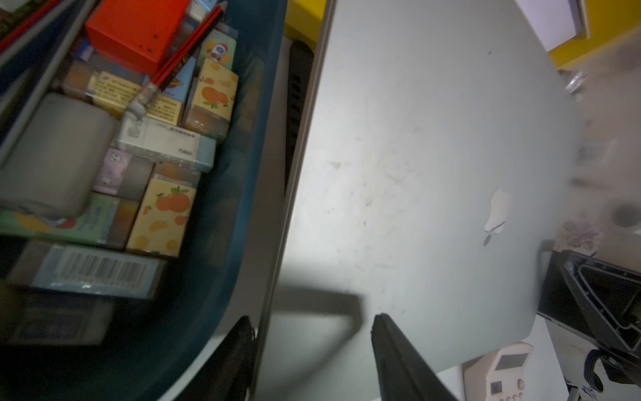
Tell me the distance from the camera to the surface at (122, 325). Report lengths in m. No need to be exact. 0.10 meters.
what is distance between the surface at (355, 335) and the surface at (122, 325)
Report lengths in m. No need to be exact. 0.10 meters.
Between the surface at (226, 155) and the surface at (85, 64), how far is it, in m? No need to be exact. 0.07 meters.
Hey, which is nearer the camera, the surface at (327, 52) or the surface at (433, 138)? The surface at (327, 52).
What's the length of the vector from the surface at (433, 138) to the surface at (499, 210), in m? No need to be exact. 0.09 meters.
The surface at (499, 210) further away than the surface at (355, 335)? Yes.
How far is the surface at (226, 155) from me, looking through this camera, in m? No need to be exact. 0.12 meters.
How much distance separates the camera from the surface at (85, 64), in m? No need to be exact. 0.10 meters.
